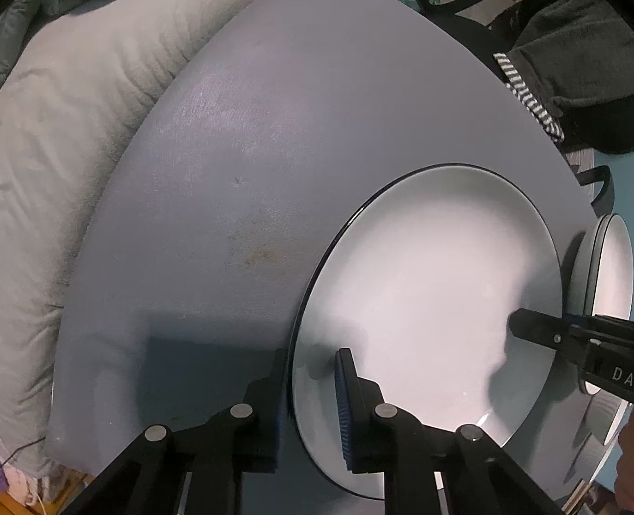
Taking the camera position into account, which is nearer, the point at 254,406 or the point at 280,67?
the point at 254,406

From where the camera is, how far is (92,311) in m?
0.100

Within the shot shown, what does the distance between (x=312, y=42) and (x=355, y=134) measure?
6.2 cm

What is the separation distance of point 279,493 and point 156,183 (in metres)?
0.179

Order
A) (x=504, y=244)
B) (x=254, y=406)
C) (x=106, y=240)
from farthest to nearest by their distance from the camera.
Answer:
(x=504, y=244), (x=106, y=240), (x=254, y=406)

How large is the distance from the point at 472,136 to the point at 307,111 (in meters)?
0.105

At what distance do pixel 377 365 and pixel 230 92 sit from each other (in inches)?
5.81

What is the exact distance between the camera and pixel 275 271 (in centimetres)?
12.2

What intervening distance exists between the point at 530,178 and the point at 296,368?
0.208 metres

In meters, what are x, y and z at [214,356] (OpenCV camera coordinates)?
(-0.046, 0.044, 0.116)

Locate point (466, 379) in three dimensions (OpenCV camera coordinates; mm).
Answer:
(88, 69, 137)

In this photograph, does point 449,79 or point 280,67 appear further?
point 449,79

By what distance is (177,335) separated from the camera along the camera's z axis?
11.2cm

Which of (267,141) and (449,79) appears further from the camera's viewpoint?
(449,79)

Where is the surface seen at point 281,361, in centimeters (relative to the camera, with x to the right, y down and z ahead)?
(-1.6, 4.8, 12.3)

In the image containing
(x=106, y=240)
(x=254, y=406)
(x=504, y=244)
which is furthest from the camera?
(x=504, y=244)

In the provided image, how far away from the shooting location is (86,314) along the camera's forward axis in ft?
0.326

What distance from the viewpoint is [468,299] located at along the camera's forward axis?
0.136 metres

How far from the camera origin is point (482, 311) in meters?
0.139

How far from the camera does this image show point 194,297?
0.114m

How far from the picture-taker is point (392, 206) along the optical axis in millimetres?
112

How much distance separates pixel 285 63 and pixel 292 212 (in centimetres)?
8.0

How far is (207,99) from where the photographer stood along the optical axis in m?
0.112
